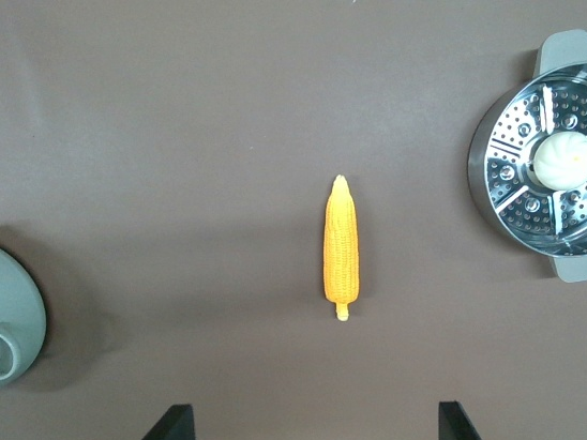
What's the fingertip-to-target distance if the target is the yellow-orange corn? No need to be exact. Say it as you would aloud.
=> four hundred thirteen millimetres
